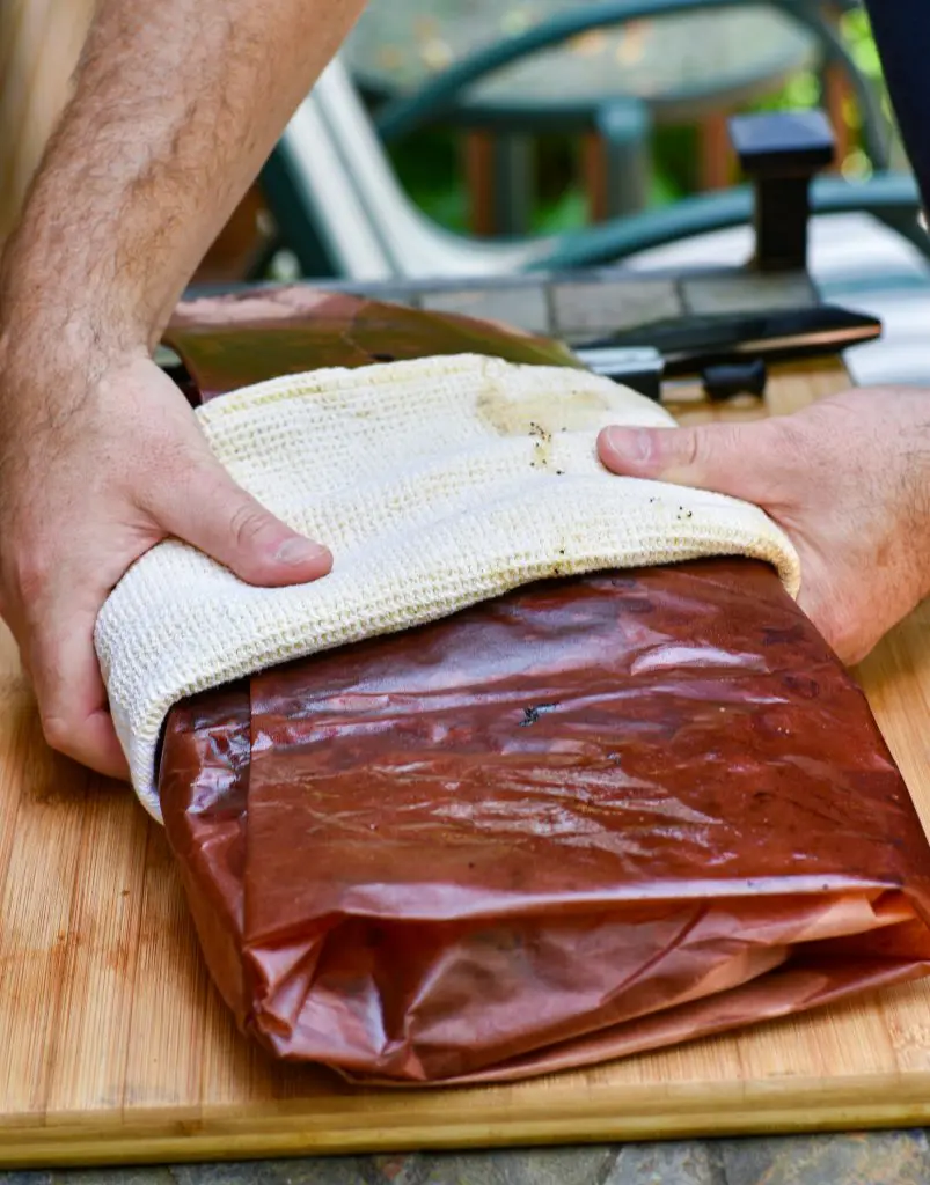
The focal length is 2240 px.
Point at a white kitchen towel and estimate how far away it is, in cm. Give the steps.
Location: (400, 522)
Edges: (101, 616), (671, 422)
Size in the image = sqrt((671 - 101)^2 + (616 - 422)^2) = 602 px
Real size: about 25.0 cm
Depth = focal length * real size / size in the image = 2240 * 25.0 / 602 = 93.0 cm
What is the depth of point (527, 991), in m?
0.83
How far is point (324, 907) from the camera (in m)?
0.81
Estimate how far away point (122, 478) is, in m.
0.94
